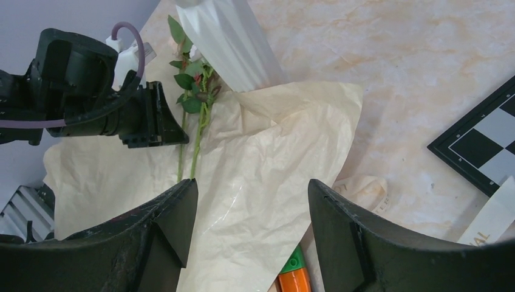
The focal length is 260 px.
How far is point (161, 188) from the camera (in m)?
0.464
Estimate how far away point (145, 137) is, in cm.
39.1
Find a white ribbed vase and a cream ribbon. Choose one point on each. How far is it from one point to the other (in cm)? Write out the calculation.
White ribbed vase: pixel (228, 39), depth ≈ 29.1 cm
Cream ribbon: pixel (364, 188), depth ≈ 33.9 cm
Gap in the image plane ≈ 24.3 cm
Depth gap = 33.9 - 29.1 = 4.8 cm
Straight-line distance = √(gap in the image plane² + depth gap²) = √(24.3² + 4.8²) = 24.8 cm
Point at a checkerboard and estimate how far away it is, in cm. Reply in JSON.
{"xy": [486, 146], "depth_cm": 28.8}
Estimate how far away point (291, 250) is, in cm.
30.9
